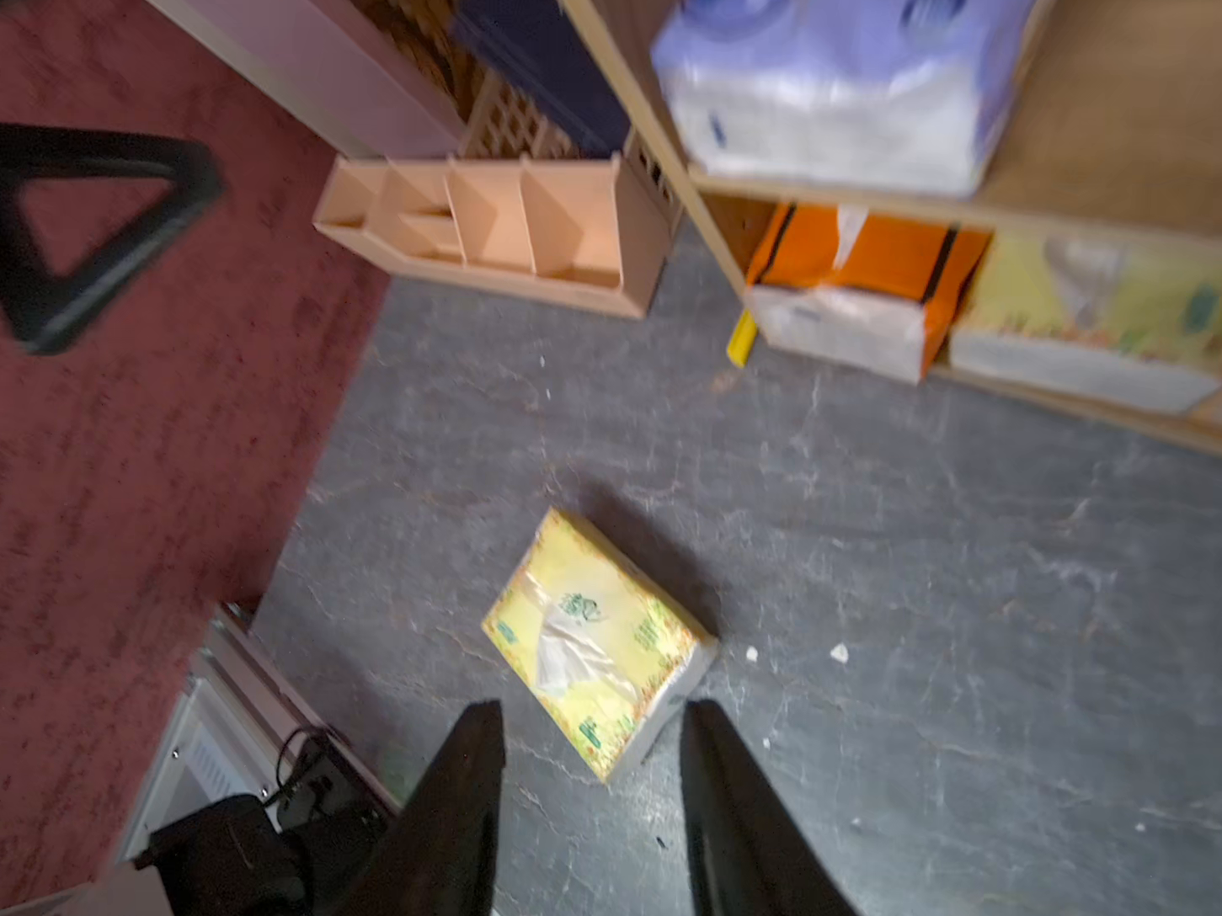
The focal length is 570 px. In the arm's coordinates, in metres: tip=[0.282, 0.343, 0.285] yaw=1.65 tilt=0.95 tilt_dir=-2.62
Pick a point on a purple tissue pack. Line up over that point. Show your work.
Purple tissue pack: pixel (861, 50)
Spot straight below the gripper: (836, 677)
Error right in the image ≈ 0.063 m
Error up in the image ≈ 0.156 m
Image right, in the arm's axes = (cos(yaw), sin(yaw)) = (cos(1.65), sin(1.65)) = (-0.079, 0.997)
Image up, in the arm's axes = (-sin(yaw), cos(yaw)) = (-0.997, -0.079)
Move = error right * image right + error up * image up = 0.063 * (-0.079, 0.997) + 0.156 * (-0.997, -0.079) = (-0.161, 0.050) m
Target = tip + move = (0.282, 0.343) + (-0.161, 0.050) = (0.121, 0.393) m
Distance to move = sqrt((-0.161)^2 + 0.050^2) = 0.169 m
Lined up before moving (within 0.02 m)? 0.169 >= 0.02, so no
